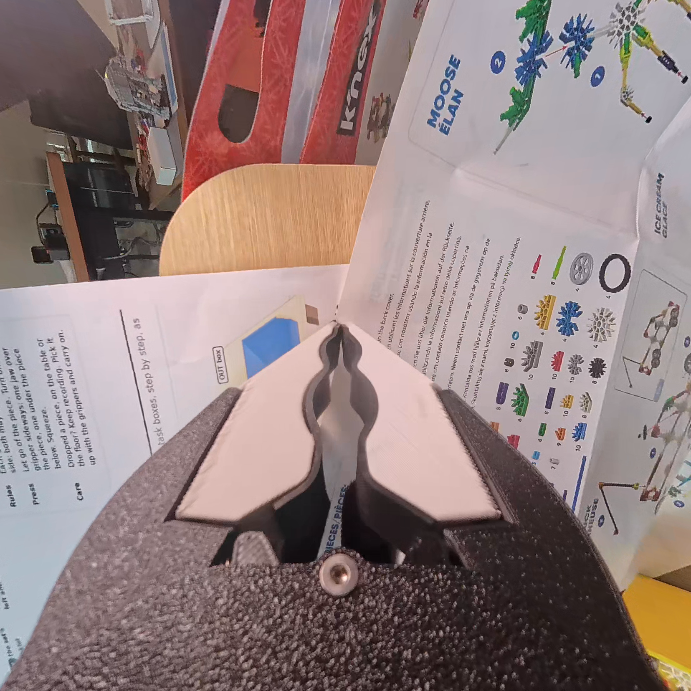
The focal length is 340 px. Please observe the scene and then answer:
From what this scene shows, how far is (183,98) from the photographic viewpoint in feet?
3.809

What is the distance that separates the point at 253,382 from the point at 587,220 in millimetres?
178

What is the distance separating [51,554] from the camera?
14.6 cm

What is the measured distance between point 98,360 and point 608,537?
0.303 m

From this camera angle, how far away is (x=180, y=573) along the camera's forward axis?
0.054 m

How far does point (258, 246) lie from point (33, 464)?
13.2 cm

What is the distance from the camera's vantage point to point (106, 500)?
14.2 cm

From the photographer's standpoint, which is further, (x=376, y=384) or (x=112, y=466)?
(x=112, y=466)

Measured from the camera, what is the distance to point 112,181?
3.117 metres

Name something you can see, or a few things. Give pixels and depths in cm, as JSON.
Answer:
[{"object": "light wooden board", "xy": [266, 217], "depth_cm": 14.2}, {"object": "folded white instruction sheet", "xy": [509, 221], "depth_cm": 15.9}, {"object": "red toy box", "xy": [292, 69], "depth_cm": 14.5}]

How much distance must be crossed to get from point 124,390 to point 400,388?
0.375 feet

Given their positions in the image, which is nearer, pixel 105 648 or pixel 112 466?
pixel 105 648

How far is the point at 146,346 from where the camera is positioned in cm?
13.6

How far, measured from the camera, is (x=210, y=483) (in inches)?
2.71

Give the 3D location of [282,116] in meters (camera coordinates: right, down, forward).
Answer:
(-0.028, -0.100, 0.153)

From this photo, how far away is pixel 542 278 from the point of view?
0.165m

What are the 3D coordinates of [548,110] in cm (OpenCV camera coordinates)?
(8.9, -10.3, 15.4)

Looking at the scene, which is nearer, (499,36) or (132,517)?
(132,517)
